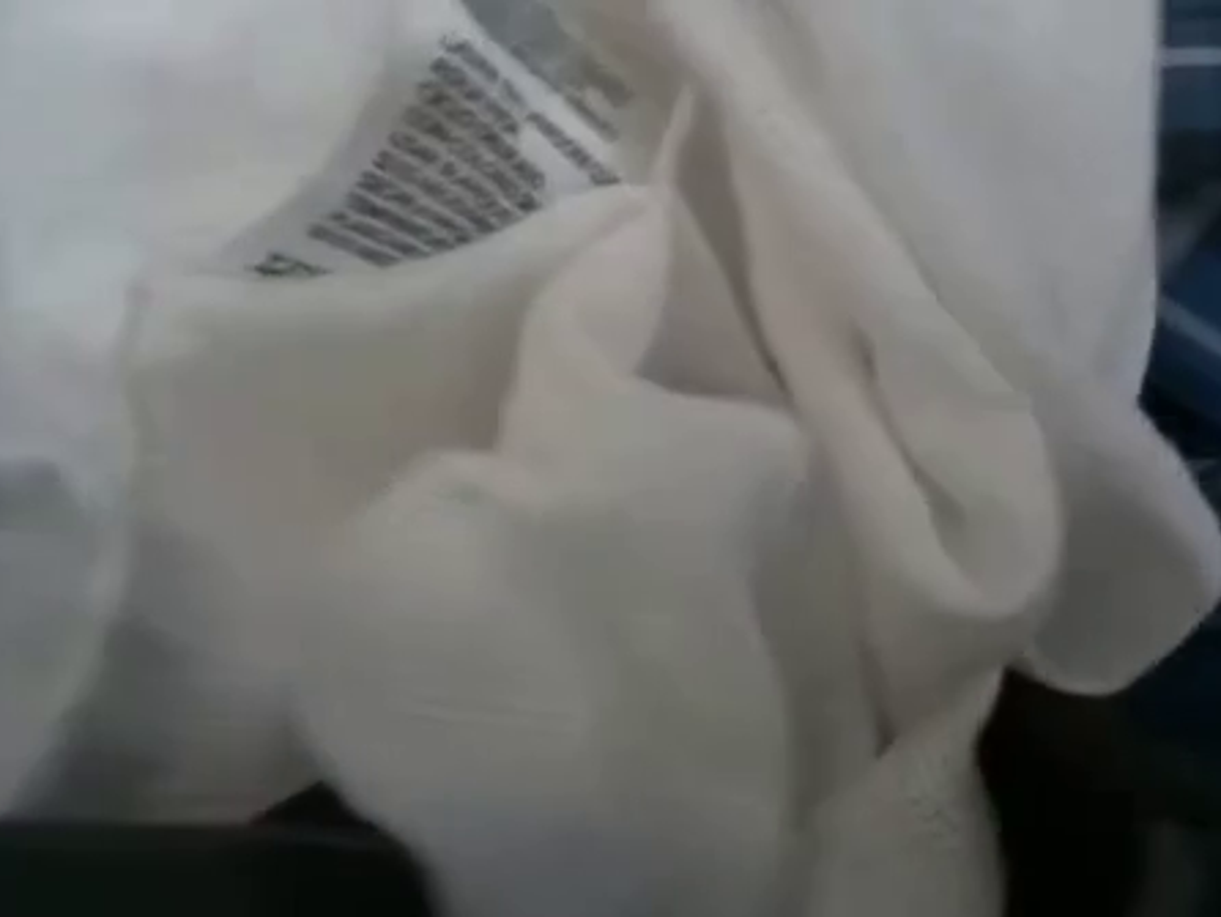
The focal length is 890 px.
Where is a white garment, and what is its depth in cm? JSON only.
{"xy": [633, 494], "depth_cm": 8.1}
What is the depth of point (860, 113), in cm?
10.0
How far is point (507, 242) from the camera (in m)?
0.105
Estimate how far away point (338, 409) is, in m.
0.105
